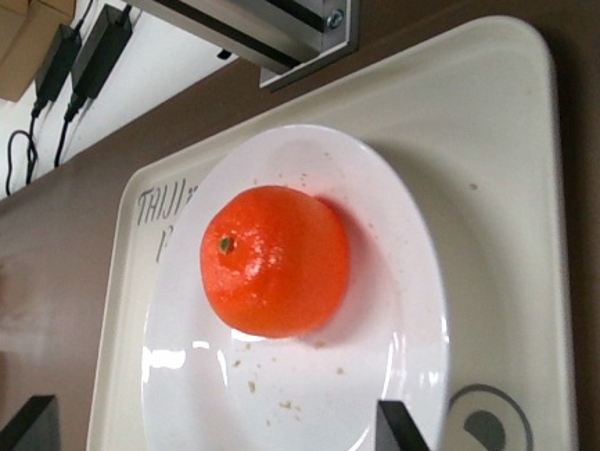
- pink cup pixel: Not in view
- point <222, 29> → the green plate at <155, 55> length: Can't see any green plate
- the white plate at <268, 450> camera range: 29.3 centimetres
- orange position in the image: <275, 262>
